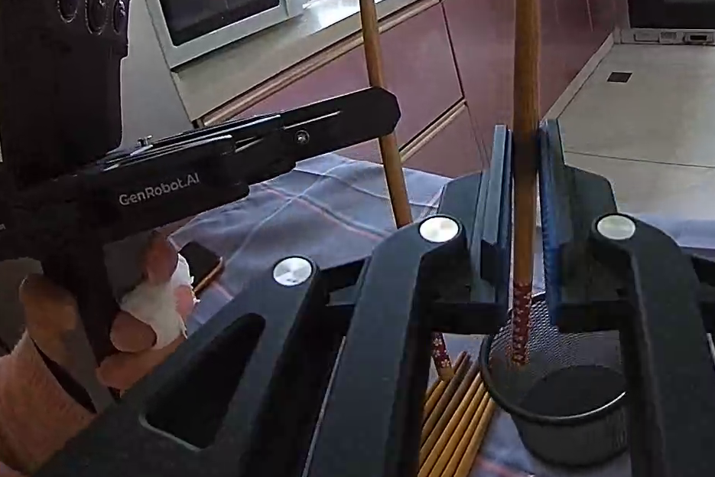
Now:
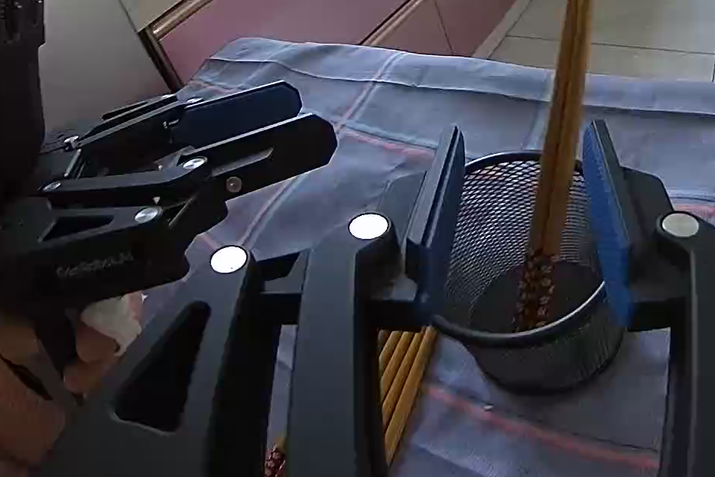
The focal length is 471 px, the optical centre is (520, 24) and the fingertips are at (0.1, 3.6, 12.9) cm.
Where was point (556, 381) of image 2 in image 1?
[586, 456]
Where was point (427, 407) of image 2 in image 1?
[480, 476]
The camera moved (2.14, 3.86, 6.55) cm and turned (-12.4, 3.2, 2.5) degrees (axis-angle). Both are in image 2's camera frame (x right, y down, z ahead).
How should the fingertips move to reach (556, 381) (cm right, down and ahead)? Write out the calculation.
Match in image 1: (586, 456)
Lens distortion: too large to triangulate
Depth by eye ≈ 17.1 cm
Right of the camera ≈ 1.7 cm
Down from the camera ≈ 16.5 cm
From the fingertips = (right, down, depth) − fingertips = (1.7, 16.5, 17.1) − (0.1, 3.6, 12.9) = (1.6, 12.9, 4.2) cm
Would closing now pinch that exact spot? no
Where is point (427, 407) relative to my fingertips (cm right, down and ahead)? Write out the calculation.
Match in image 1: (480, 476)
Lens distortion: too large to triangulate
Depth by eye ≈ 17.7 cm
Right of the camera ≈ -4.7 cm
Down from the camera ≈ 19.5 cm
From the fingertips = (right, down, depth) − fingertips = (-4.7, 19.5, 17.7) − (0.1, 3.6, 12.9) = (-4.8, 15.9, 4.8) cm
Would closing now pinch that exact spot? no
